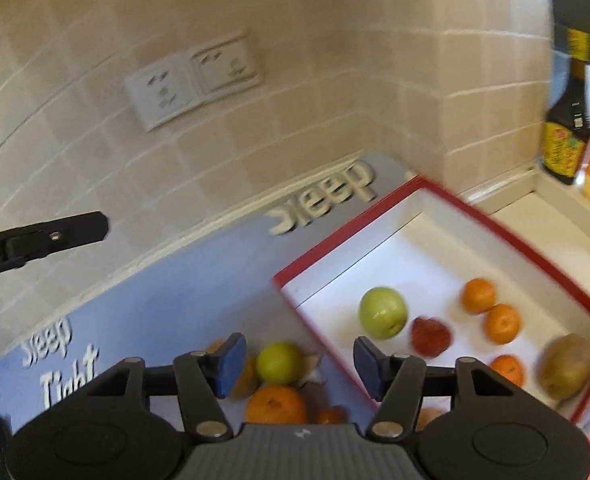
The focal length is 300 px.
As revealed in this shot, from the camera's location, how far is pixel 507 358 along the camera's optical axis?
0.212 m

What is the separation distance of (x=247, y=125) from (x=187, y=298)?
0.266 metres

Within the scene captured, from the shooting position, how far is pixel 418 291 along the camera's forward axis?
1.046ft

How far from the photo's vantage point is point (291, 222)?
1.474 ft

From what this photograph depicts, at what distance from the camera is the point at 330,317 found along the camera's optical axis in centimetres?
32.9

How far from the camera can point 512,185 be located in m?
0.394

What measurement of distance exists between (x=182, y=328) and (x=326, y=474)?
1.246 feet

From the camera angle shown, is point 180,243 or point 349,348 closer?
point 349,348

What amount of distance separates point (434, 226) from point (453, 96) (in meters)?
0.171

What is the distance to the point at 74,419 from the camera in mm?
46

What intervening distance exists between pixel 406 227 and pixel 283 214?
7.27 inches

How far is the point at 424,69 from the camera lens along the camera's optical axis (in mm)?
277

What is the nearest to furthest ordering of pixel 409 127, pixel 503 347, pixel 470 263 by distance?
1. pixel 503 347
2. pixel 470 263
3. pixel 409 127

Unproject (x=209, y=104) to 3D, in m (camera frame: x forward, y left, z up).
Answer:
(0.374, 0.118, 0.188)

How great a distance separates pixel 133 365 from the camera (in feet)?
0.255

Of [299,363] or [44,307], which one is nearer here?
[299,363]

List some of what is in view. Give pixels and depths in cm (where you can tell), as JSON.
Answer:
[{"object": "red strawberry-like fruit", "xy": [430, 337], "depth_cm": 24.8}, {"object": "yellow-green fruit", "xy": [280, 363], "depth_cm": 27.6}, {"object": "blue mat", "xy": [171, 301], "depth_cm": 41.2}, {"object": "orange", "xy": [276, 404], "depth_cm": 23.5}, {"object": "green apple", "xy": [383, 312], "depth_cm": 26.2}, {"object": "brown pear", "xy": [566, 365]}]

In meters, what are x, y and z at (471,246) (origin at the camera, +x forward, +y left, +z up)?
(0.321, -0.216, -0.003)
